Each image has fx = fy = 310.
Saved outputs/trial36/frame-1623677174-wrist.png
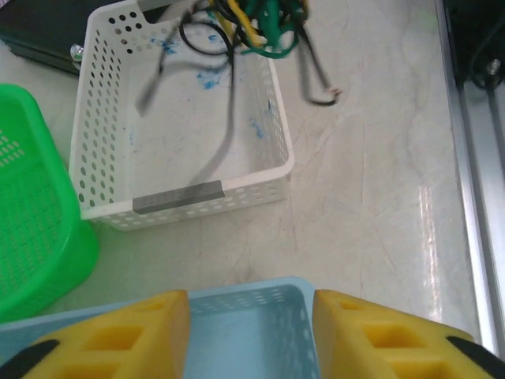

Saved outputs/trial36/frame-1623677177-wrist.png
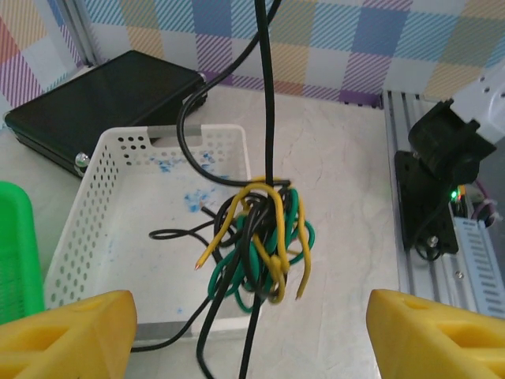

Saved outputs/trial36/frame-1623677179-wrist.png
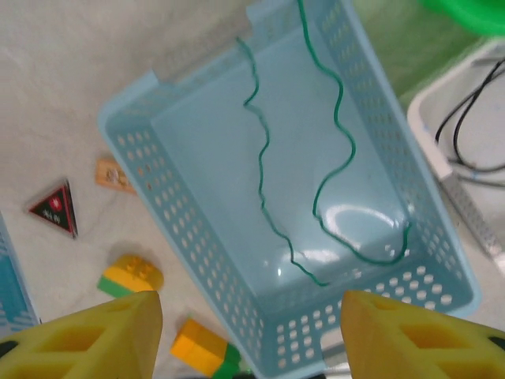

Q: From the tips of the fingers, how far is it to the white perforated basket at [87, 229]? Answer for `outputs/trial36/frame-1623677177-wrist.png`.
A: 13.9 inches
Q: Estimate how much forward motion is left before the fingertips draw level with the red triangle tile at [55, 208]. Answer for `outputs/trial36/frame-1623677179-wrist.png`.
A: 9.5 inches
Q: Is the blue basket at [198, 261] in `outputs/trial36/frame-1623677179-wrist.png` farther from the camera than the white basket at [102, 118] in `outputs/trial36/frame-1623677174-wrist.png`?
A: no
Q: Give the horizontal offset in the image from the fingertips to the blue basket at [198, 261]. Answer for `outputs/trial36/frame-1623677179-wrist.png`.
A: left 1.8 inches
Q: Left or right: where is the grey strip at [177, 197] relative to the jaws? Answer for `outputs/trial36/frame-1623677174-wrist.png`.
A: left
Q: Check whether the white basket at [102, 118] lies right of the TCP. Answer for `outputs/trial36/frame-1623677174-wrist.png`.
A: no
